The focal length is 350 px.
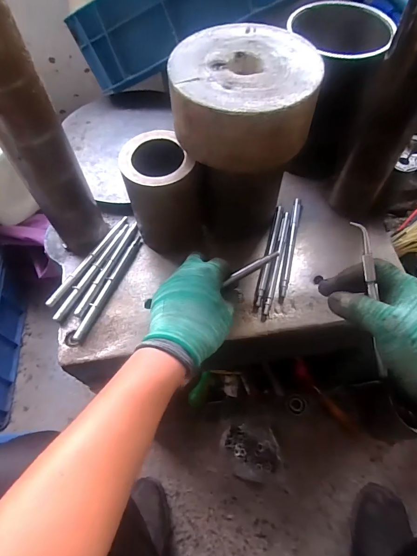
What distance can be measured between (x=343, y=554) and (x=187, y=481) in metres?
0.327

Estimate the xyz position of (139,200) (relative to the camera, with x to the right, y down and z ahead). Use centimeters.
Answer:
(-8.3, -9.5, 42.3)

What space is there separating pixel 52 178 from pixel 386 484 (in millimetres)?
862

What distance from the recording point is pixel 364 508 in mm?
684

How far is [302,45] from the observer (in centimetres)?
34.8

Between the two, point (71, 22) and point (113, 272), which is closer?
point (113, 272)

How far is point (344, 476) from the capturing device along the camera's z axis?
0.734 m

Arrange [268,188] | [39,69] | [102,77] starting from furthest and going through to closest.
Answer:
[39,69] > [102,77] > [268,188]

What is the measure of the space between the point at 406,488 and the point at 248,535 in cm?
35.6

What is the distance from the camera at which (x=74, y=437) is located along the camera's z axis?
29.6 cm

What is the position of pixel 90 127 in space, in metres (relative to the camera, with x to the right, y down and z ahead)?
(-0.200, -0.254, 0.587)

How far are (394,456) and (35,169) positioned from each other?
0.866 m

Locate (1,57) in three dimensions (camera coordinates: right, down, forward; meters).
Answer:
(-0.163, -0.173, 0.274)

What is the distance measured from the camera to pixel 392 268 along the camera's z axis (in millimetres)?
329

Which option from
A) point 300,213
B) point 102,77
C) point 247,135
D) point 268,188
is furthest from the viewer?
point 102,77

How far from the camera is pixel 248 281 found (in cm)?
47.0

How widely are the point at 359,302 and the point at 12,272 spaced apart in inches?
31.72

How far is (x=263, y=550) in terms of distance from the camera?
67.8cm

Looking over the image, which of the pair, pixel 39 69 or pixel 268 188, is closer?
pixel 268 188

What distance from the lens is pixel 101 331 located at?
0.434 metres

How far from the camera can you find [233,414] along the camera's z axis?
78.0 centimetres

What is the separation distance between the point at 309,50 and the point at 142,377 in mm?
355
